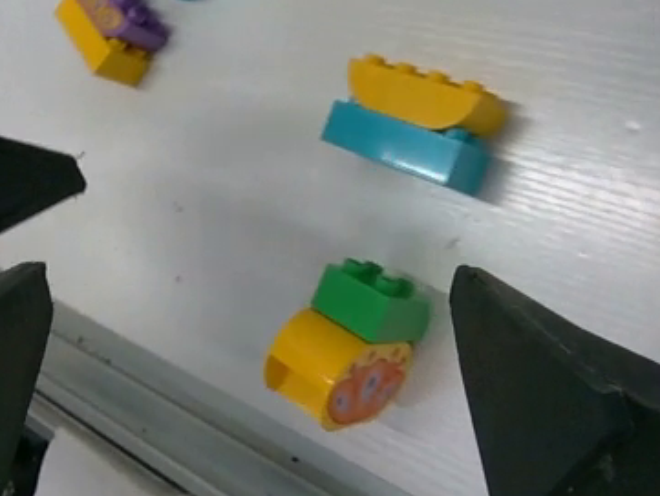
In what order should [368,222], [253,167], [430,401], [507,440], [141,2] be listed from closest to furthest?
[507,440] < [430,401] < [368,222] < [253,167] < [141,2]

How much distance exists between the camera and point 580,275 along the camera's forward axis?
0.934 ft

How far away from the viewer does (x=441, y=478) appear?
310 millimetres

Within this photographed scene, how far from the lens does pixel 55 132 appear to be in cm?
46.4

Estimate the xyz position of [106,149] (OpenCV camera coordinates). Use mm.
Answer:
(-139, -61, 435)

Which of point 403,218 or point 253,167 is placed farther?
point 253,167

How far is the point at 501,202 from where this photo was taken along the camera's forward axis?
0.302 metres

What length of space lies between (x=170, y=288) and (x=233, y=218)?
5.8cm

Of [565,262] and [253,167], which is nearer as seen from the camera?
[565,262]

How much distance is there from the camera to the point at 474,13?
31.3cm

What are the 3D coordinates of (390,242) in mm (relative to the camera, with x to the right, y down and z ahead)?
(27, -3, 328)

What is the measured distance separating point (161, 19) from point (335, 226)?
178 mm

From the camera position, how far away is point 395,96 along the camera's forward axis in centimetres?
29.5

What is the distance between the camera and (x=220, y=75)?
389mm

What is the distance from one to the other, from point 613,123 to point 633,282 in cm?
6.1

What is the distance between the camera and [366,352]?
0.913 feet

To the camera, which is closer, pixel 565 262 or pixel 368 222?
pixel 565 262

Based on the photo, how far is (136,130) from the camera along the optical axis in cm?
42.2

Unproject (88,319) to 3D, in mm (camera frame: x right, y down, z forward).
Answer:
(-150, 44, 439)

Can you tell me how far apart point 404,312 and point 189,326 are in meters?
0.144

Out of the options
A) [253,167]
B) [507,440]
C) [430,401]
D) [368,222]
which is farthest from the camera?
[253,167]

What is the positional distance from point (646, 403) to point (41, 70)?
0.481 metres

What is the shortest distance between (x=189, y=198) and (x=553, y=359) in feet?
1.042
